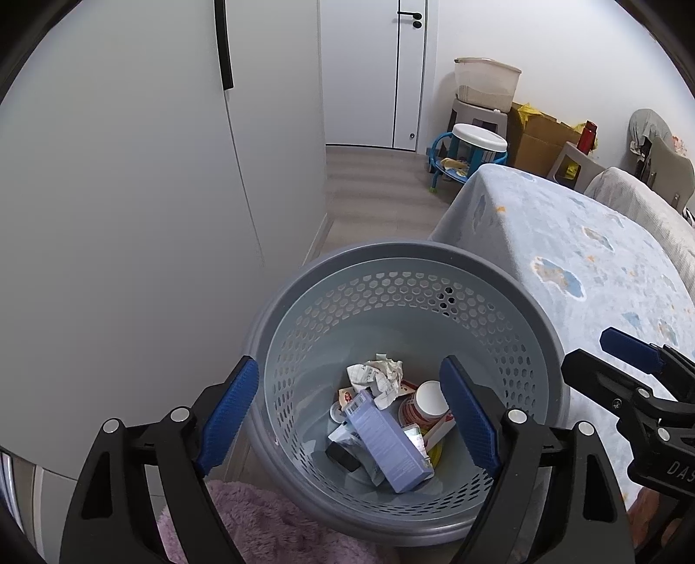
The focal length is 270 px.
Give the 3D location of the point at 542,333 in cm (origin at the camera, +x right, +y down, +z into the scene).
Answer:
(17.3, 3.3, 19.3)

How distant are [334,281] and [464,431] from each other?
205 millimetres

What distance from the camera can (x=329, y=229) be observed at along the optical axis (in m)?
1.06

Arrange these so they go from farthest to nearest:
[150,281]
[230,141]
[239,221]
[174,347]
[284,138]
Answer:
1. [284,138]
2. [239,221]
3. [230,141]
4. [174,347]
5. [150,281]

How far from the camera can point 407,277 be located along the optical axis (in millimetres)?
291

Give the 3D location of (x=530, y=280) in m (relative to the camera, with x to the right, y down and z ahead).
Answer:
(0.206, -0.018, 0.253)

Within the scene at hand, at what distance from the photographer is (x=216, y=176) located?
0.34m

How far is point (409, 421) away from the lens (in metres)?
0.36

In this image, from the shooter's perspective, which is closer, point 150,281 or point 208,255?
point 150,281

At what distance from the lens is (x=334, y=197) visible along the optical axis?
123.3cm

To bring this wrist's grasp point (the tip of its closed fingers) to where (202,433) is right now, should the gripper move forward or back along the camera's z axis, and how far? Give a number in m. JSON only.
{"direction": "back", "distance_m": 0.067}

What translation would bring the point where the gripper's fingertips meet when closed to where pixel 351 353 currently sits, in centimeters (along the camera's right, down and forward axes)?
(0.4, 4.3, 22.9)

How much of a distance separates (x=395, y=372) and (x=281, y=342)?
20.2 centimetres

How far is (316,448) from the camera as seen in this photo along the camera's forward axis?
31.9 centimetres

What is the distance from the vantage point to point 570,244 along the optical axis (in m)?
0.30

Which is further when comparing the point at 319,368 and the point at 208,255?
the point at 208,255

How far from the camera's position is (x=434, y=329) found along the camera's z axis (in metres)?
0.33

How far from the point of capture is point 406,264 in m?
0.28

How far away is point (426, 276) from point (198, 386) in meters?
0.39

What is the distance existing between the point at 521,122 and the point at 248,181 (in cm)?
146.7

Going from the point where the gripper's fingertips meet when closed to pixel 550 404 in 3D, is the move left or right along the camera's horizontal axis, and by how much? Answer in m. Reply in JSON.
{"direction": "right", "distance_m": 0.161}

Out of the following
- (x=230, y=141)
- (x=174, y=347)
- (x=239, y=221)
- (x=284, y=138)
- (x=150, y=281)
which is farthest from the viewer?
(x=284, y=138)

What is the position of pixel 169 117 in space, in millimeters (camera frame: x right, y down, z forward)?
(-215, -215, 212)

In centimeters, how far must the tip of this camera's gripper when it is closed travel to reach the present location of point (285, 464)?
7.5

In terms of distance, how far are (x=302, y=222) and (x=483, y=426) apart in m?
0.77

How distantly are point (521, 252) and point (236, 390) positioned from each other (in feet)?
1.10

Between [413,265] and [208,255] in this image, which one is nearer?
[413,265]
